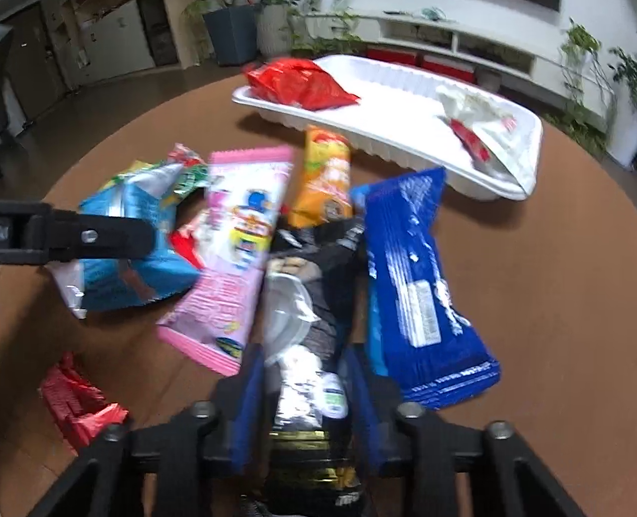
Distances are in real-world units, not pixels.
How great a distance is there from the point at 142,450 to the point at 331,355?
0.237 feet

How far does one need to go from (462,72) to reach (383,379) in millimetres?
2141

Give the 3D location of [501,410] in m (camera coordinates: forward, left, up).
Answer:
(0.110, -0.085, -0.067)

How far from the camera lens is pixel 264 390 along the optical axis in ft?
0.320

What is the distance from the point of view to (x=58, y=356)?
0.422 feet

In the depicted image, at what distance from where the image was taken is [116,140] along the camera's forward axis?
1.009 feet

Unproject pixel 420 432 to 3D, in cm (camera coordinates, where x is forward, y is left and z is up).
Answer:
(6.6, -2.6, -4.3)

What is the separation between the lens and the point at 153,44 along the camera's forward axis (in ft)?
7.510

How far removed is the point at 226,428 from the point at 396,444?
4.5 cm

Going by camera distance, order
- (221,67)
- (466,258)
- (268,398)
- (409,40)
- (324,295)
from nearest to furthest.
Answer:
1. (268,398)
2. (324,295)
3. (466,258)
4. (409,40)
5. (221,67)

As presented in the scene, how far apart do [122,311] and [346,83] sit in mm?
346

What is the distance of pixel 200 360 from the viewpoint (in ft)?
0.428

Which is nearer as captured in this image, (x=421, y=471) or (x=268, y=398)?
(x=421, y=471)

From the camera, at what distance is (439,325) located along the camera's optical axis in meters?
0.116

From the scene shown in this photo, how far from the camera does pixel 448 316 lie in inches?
4.59

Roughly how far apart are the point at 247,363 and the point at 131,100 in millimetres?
2813

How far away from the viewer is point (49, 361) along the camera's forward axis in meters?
0.126

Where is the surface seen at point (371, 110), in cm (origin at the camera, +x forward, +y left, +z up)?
(29.5, -5.6, 15.5)

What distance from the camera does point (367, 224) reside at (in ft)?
0.475

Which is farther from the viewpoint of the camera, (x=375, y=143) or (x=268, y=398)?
(x=375, y=143)

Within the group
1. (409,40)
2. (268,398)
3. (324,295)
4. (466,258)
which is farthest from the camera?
(409,40)

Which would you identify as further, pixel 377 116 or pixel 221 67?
pixel 221 67
